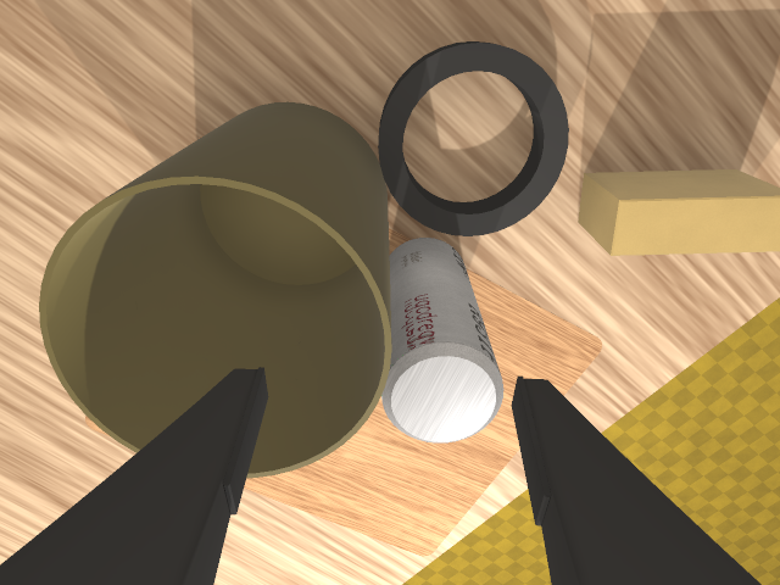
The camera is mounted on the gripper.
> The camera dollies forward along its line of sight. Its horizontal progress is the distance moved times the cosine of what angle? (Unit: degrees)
64
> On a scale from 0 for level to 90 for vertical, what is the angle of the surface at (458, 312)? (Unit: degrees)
90
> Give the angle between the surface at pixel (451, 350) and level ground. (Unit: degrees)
44
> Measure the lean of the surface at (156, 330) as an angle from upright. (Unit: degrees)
0
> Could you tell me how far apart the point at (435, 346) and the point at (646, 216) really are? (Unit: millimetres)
138
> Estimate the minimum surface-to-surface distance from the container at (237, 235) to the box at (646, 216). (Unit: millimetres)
116
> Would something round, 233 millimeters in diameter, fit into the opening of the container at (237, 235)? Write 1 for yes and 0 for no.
0
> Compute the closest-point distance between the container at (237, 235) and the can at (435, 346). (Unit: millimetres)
10
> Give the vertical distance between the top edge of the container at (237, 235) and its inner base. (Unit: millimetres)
167
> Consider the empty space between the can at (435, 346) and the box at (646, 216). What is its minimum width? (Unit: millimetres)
74
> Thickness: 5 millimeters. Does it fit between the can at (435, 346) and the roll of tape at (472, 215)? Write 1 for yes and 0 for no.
1
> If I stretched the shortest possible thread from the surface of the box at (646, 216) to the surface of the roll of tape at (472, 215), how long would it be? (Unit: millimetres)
22
